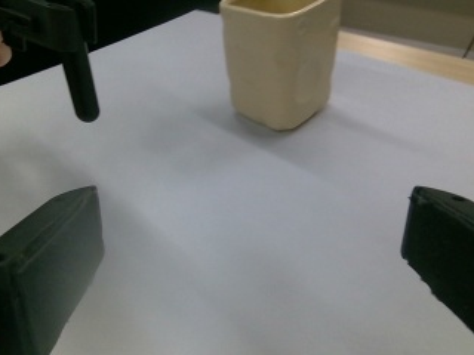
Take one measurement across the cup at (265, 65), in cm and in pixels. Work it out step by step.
Physical size ≈ 9.3 cm
Edges: (227, 65), (332, 65)
Size in pixels = 332 - 227 = 105 px
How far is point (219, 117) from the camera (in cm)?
33.8
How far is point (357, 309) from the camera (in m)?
0.182
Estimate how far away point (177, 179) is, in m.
0.278
